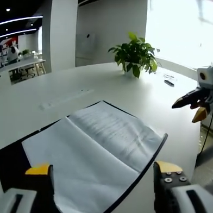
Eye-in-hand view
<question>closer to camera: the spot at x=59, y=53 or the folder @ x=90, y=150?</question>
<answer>folder @ x=90, y=150</answer>
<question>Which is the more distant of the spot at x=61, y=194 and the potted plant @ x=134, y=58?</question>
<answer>potted plant @ x=134, y=58</answer>
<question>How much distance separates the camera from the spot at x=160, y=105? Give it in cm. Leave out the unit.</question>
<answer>52.8</answer>
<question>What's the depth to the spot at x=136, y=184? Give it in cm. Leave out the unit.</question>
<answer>20.5</answer>
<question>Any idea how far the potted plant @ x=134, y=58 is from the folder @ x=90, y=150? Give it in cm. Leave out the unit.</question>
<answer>73.3</answer>
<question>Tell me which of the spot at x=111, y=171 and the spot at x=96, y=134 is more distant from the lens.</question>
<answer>spot at x=96, y=134</answer>
